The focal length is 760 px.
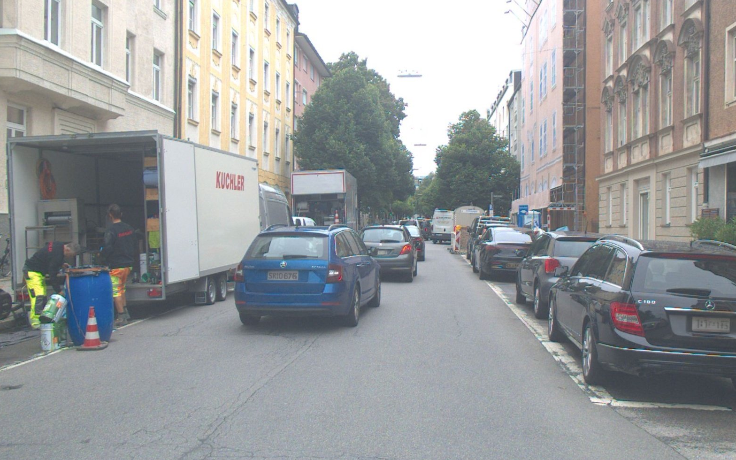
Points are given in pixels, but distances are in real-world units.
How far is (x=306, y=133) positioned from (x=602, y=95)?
2329 cm

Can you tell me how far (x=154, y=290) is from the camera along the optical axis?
12.1m

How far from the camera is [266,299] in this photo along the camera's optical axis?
10251mm

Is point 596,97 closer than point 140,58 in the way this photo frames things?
No

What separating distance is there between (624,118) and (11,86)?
83.1 ft

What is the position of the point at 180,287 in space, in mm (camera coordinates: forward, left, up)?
(13665, 3360, -990)

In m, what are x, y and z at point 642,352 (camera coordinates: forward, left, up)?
(6.72, -2.45, -1.05)

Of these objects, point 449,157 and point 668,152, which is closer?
point 668,152

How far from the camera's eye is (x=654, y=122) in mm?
28703

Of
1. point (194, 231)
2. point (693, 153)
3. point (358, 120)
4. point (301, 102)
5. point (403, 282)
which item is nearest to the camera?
point (194, 231)

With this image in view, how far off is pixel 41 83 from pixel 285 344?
13.8 meters

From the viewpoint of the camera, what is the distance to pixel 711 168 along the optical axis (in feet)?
75.1

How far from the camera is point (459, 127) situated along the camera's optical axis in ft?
231

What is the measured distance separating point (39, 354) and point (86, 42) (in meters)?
15.4

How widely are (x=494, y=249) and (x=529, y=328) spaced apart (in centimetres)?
1000

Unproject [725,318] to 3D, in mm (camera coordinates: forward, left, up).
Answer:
(6680, -3177, -749)

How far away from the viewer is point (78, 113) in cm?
2362

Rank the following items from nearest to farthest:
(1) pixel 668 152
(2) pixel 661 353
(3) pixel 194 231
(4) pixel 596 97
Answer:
(2) pixel 661 353, (3) pixel 194 231, (1) pixel 668 152, (4) pixel 596 97

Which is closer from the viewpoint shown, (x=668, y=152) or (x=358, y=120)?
(x=668, y=152)

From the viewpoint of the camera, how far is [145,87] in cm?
2888

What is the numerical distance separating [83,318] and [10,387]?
250 centimetres

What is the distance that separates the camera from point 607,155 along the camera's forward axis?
120 ft

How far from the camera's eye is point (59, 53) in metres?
20.9
